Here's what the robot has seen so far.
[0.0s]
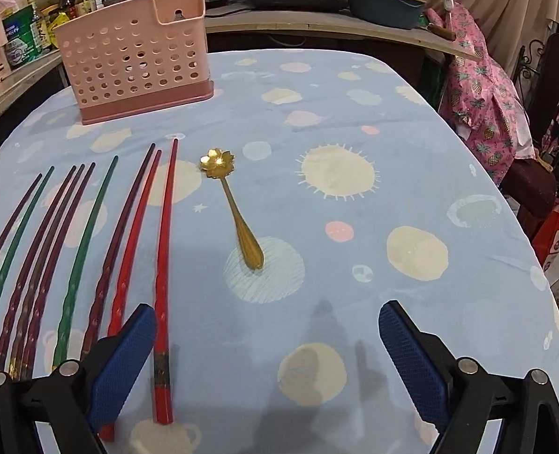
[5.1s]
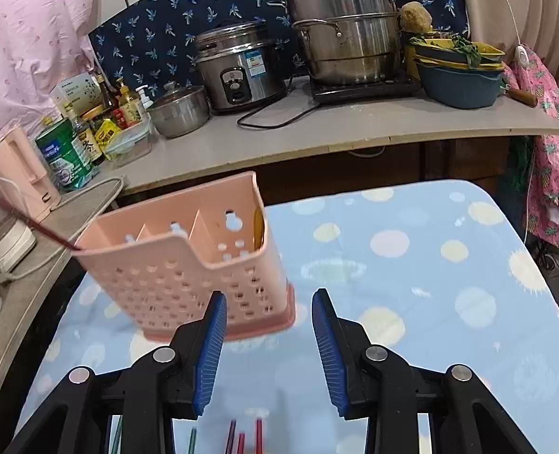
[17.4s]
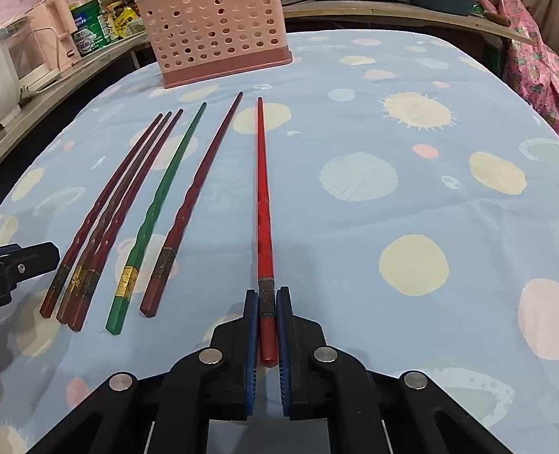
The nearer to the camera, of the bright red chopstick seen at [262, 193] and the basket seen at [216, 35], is the bright red chopstick.
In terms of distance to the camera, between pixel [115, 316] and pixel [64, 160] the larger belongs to pixel [64, 160].
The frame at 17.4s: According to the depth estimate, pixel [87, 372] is 11 cm from the camera.
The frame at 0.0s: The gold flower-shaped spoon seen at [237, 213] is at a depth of 20 cm.
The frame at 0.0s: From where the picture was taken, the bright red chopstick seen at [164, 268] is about 17 cm away.
